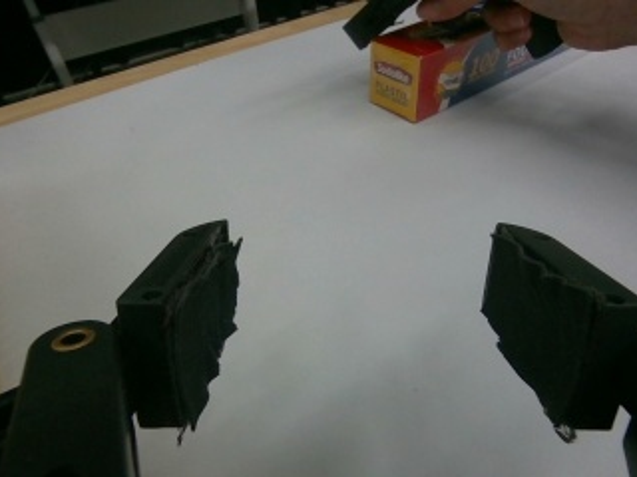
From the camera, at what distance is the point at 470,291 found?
0.219 metres

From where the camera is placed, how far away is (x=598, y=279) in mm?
75

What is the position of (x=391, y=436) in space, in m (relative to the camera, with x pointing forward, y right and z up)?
(0.170, 0.029, -0.078)

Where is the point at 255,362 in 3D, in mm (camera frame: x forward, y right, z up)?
(197, -28, -57)

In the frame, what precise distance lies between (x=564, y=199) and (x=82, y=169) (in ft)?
1.086

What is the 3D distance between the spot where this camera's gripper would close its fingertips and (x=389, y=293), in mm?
112

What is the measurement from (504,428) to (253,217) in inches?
6.89

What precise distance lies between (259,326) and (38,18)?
1.765m

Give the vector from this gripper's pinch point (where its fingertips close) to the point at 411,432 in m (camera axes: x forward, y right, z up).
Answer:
(0.057, 0.026, -0.069)

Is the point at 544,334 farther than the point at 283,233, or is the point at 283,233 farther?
the point at 283,233

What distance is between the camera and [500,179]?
283mm

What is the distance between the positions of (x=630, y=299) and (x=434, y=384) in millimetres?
126

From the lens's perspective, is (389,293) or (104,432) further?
(389,293)

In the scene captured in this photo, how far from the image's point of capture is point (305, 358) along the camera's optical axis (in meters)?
0.196

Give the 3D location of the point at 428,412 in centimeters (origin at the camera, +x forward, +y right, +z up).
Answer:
(17.5, 4.5, -7.1)

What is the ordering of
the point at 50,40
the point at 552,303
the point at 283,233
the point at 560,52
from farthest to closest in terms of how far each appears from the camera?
the point at 50,40 → the point at 560,52 → the point at 283,233 → the point at 552,303

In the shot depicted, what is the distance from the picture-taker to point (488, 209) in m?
0.262

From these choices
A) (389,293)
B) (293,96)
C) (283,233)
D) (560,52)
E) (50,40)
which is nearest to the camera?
(389,293)

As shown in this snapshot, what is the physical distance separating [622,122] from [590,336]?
33.3cm

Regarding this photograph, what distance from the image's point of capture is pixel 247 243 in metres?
0.253

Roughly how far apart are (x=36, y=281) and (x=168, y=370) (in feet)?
0.700

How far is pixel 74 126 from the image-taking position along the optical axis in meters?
0.369

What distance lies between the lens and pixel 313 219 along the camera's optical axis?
0.264m

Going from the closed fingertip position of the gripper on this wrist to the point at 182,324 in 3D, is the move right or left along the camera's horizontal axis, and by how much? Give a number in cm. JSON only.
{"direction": "left", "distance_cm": 3.3}

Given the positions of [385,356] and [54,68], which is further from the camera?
[54,68]

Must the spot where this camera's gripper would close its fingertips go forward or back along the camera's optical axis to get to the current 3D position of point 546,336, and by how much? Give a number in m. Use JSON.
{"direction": "back", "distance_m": 0.033}

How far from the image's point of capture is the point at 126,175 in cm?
30.9
